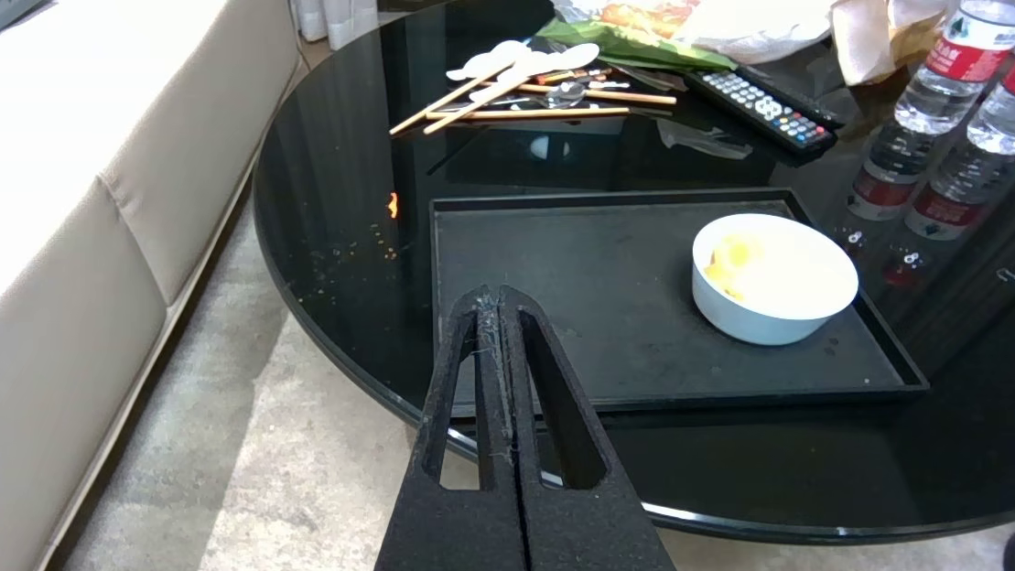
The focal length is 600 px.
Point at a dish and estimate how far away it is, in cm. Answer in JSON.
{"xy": [773, 278], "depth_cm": 51.2}
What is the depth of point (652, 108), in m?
0.737
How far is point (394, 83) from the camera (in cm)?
79.4
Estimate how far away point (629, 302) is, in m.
0.511
